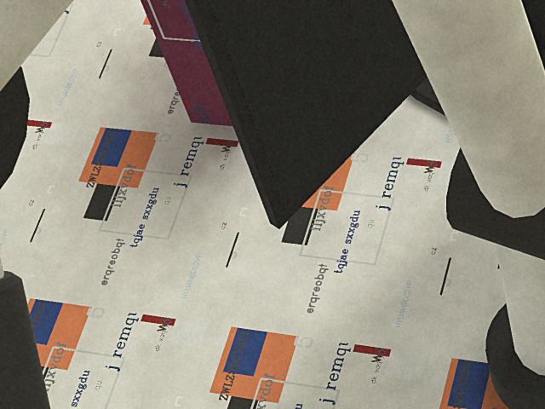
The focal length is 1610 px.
Input: What's the depth of the spot at 530,358 in this frame? (in m) Round it.
Output: approximately 0.98 meters
Input: How far does the spot at 169,361 sit from the spot at 249,181? (in m) Round it.
Output: approximately 0.15 meters
Input: Give me the depth of the spot at 524,372. (in m) Round it.
Output: approximately 1.00 meters
Input: Checking: how far is the spot at 249,181 from my camera right now? (in m) Round it.
Output: approximately 1.17 meters
